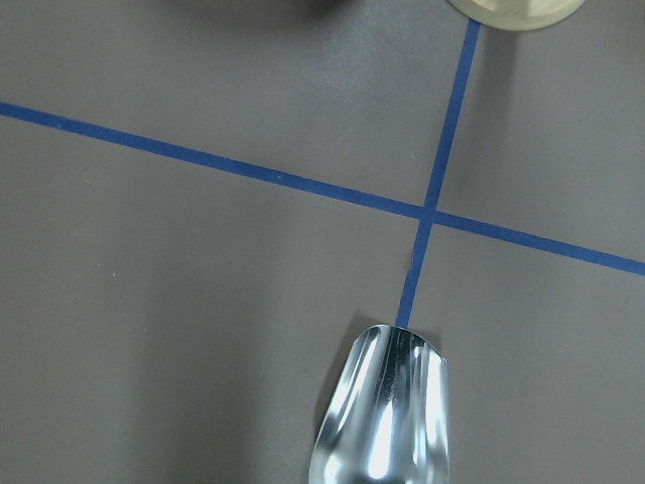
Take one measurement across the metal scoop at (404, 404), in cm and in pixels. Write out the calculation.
Real span ≈ 8.5 cm
Opposite edges: (330, 404), (446, 404)
Apparent span = 446 − 330 = 116 px
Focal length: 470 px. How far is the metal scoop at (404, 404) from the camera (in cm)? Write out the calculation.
Depth = focal length × real span / apparent span = 470 × 8.5 / 116 = 34.4 cm
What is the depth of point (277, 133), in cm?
35.7
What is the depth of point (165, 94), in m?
0.354
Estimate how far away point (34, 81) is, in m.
0.350
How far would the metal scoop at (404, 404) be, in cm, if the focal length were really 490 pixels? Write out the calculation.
Depth = focal length × real span / apparent span = 490 × 8.5 / 116 = 35.9 cm
